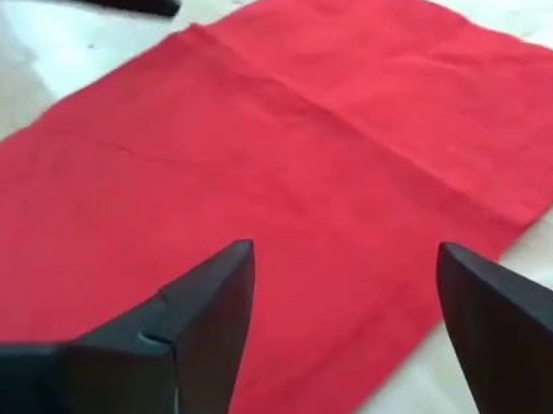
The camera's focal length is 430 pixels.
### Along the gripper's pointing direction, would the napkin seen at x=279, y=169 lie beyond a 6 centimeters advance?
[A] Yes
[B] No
A

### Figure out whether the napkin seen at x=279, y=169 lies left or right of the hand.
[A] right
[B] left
B

